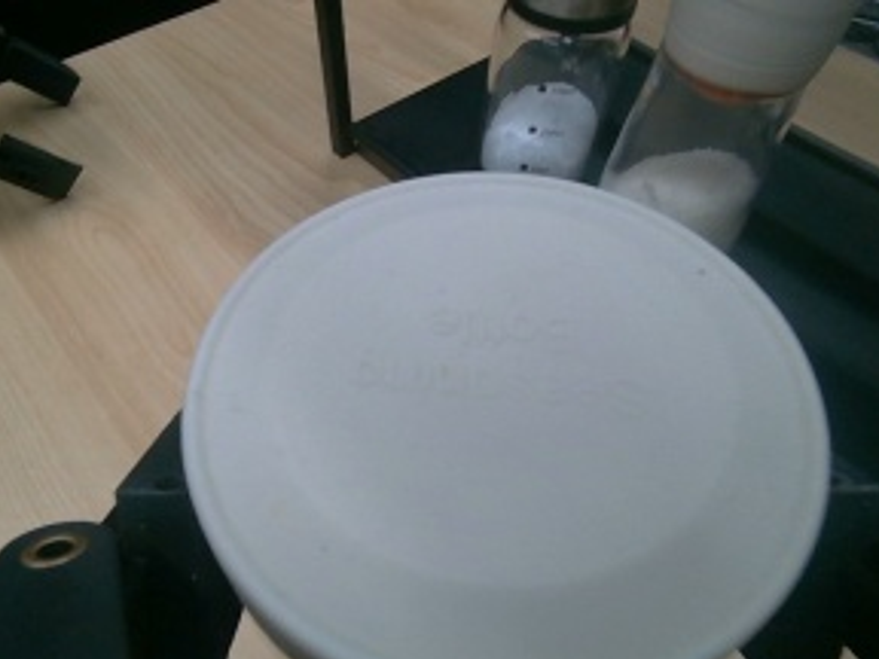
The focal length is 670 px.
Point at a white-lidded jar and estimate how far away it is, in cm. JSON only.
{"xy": [746, 53], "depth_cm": 20.7}
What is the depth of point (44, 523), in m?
0.248
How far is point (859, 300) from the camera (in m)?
0.296
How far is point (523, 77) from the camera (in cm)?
28.6
